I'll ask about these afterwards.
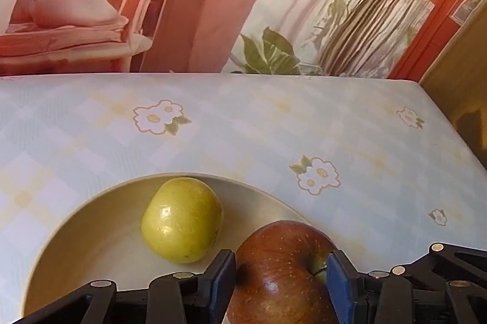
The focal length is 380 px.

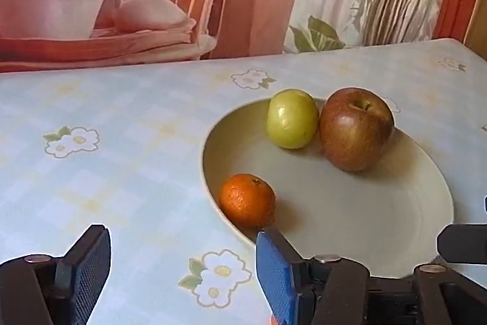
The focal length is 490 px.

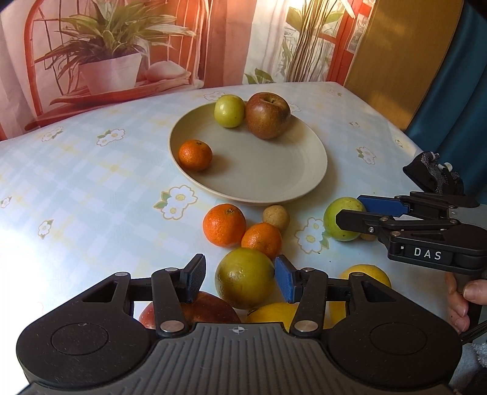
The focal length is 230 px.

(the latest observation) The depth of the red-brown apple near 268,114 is 26.7 cm.
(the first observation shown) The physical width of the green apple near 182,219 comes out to 4.1 cm.
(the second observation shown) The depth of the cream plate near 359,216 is 33.8 cm.
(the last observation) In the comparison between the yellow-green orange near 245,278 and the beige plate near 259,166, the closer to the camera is the yellow-green orange.
